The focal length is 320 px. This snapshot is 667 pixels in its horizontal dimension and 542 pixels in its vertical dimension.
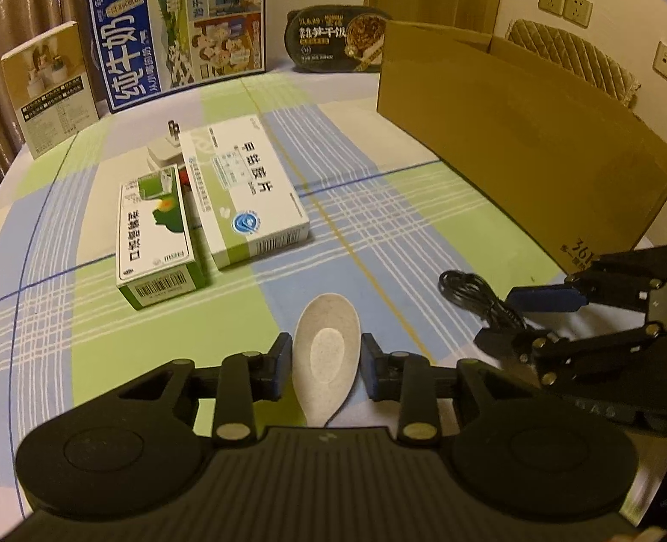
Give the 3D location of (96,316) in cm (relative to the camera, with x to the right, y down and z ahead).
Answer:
(-16.6, 3.3, 17.8)

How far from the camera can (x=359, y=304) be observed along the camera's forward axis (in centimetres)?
20.0

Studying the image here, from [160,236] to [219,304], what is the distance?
0.199 ft

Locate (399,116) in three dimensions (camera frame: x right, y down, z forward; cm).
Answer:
(7.9, -18.5, 34.6)

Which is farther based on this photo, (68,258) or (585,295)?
(68,258)

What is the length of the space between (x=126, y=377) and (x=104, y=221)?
160mm

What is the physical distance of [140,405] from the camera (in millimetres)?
62

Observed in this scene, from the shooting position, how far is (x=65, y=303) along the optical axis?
0.180 metres

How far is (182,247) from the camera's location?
0.184m

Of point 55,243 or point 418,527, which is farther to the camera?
point 55,243

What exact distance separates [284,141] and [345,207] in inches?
4.79

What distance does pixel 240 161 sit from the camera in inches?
8.78

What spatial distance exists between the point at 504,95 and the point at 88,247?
1.225 ft

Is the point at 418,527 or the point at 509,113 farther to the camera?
the point at 509,113

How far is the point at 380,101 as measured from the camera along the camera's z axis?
361mm

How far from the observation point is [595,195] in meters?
0.171

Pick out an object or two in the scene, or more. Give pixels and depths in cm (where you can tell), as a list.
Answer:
- cable [469,292]
- white plug adapter [163,151]: 25.5 cm
- small beige box [50,87]
- large open cardboard box [525,132]: 20.8 cm
- black food bowl [333,37]: 43.4 cm
- pale speckled spoon [327,358]: 15.0 cm

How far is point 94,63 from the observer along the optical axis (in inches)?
11.67
